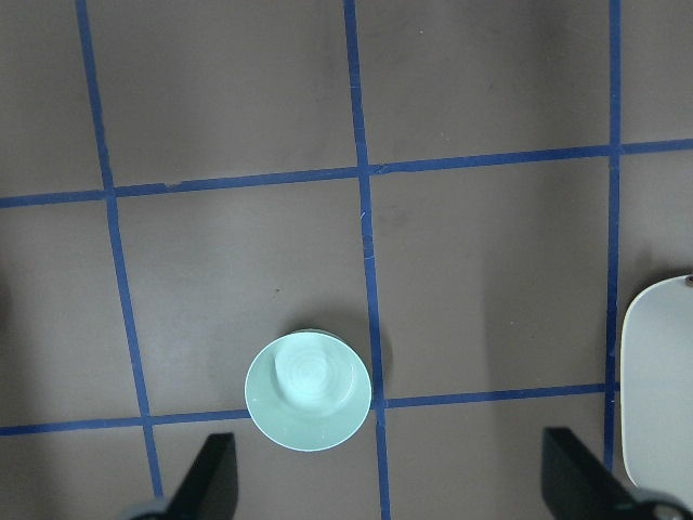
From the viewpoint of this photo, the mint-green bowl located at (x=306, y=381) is 510mm away.
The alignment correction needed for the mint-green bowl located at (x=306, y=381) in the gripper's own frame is 57mm left and 100mm down.
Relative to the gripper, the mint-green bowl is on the left.
